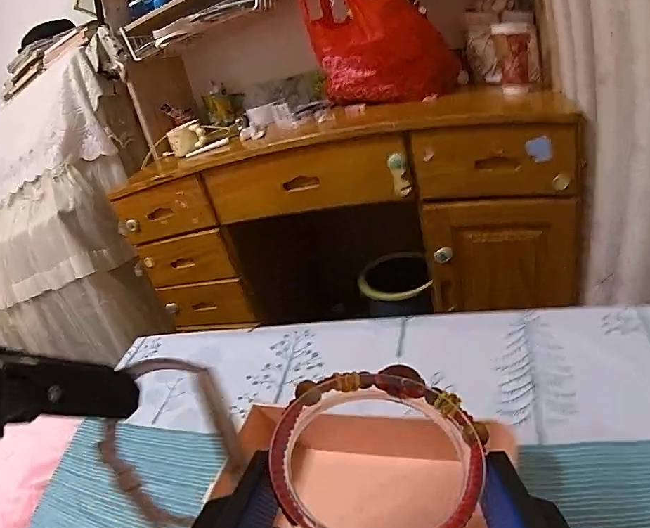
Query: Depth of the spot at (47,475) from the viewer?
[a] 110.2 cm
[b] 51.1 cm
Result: b
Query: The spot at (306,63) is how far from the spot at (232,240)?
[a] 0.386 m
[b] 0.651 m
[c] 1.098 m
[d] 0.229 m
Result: b
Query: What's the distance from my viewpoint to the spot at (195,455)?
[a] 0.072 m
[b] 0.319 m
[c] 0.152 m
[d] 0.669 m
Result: b
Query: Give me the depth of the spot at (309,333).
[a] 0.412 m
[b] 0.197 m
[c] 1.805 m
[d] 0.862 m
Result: a
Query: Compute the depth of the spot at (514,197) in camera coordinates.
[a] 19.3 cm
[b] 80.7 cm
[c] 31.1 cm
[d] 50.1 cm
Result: b
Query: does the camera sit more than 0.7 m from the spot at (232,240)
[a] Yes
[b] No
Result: a
